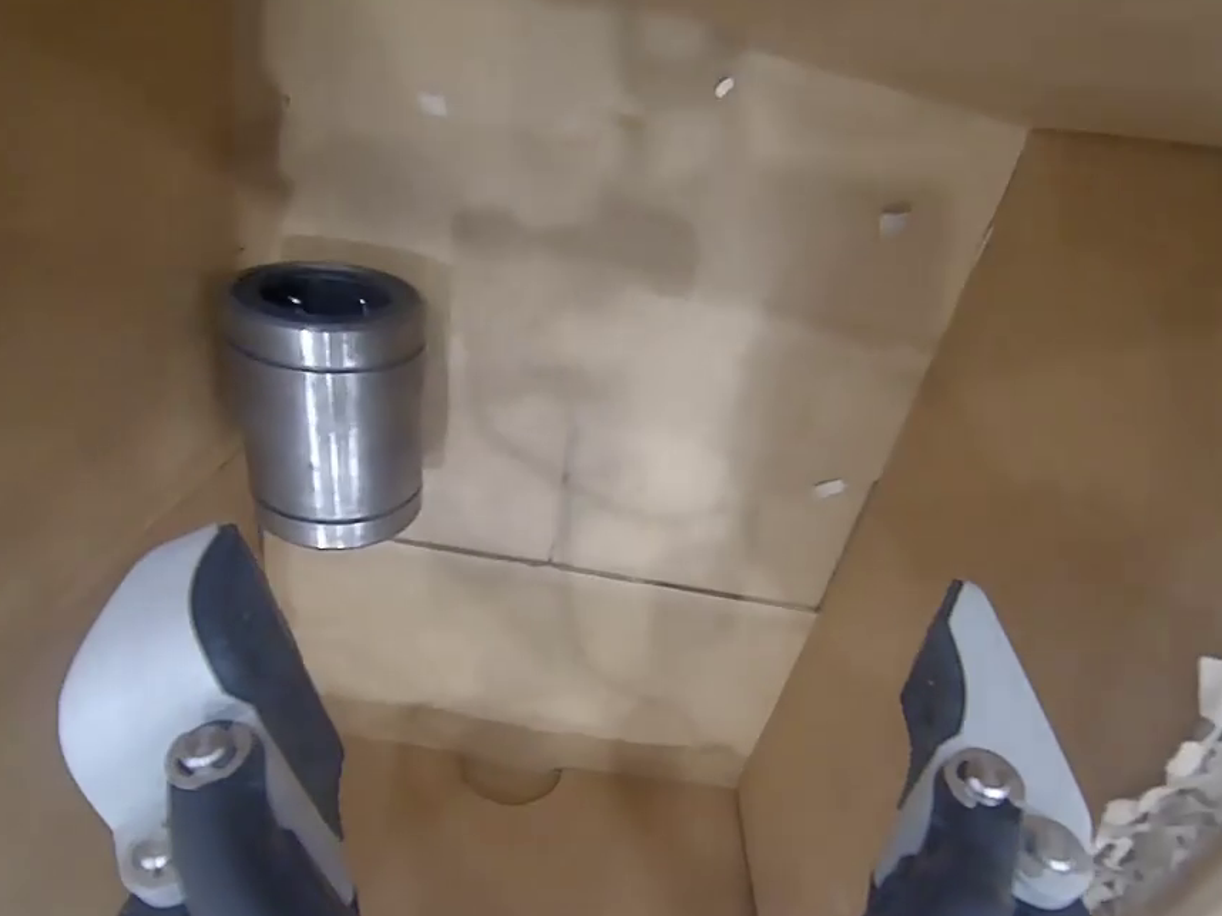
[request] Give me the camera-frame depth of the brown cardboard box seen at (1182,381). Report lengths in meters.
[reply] 0.126 meters
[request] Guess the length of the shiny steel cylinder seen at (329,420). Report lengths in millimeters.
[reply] 81 millimeters
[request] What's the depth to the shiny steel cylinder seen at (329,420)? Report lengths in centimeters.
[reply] 17.8 centimeters
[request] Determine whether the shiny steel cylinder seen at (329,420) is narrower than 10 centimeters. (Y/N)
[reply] Y
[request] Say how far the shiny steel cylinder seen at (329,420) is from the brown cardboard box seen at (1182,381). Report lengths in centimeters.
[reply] 19.2 centimeters
